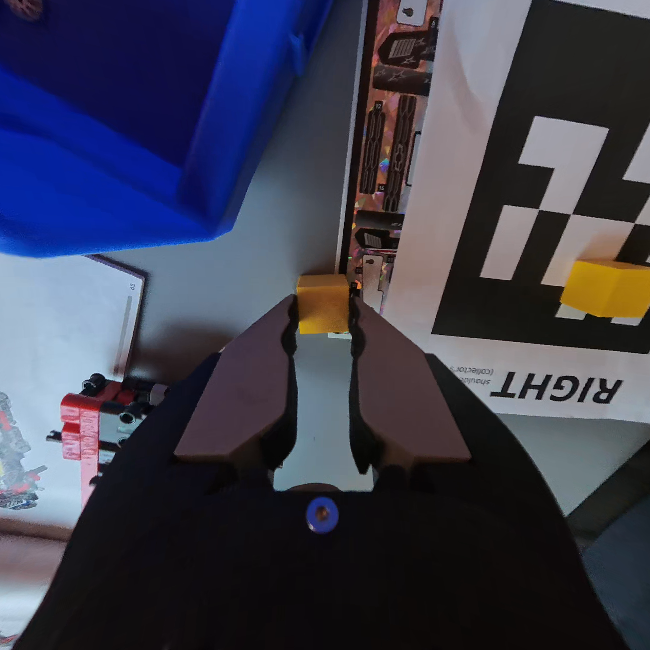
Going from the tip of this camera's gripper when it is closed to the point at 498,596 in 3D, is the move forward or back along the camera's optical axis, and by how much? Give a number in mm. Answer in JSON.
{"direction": "back", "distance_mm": 111}

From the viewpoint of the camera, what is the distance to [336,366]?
0.178 metres

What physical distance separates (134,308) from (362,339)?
133mm

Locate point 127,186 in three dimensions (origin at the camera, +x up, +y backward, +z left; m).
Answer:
(0.042, -0.083, 0.060)

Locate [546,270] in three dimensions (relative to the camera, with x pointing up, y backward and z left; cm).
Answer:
(3.1, -15.6, -12.7)

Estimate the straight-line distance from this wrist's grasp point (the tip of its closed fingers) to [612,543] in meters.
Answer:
0.299

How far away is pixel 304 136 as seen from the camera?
127mm

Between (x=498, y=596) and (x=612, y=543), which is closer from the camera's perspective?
(x=498, y=596)

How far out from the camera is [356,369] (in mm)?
88

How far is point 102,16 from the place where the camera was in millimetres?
107

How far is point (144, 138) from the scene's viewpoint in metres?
0.123

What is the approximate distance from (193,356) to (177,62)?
0.468ft

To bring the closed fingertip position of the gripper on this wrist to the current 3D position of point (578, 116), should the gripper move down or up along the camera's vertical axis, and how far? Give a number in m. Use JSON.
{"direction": "up", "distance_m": 0.083}

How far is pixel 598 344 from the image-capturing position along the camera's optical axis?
17.7 cm

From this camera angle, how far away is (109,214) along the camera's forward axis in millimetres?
65

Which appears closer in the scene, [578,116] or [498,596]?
[498,596]

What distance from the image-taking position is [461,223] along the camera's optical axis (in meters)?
0.145

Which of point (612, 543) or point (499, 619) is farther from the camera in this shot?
point (612, 543)

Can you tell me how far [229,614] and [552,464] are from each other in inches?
10.90

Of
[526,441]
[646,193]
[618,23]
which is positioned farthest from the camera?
[526,441]

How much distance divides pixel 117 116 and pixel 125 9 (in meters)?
0.037

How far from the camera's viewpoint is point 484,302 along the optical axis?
16.3 cm

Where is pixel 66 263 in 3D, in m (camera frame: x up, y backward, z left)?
(0.032, -0.143, 0.136)

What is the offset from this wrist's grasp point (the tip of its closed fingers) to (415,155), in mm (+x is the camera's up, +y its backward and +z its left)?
(67, 21, -44)

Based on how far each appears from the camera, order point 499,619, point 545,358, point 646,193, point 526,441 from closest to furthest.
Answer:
point 499,619, point 646,193, point 545,358, point 526,441

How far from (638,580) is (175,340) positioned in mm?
362

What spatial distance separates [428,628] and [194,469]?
50 millimetres
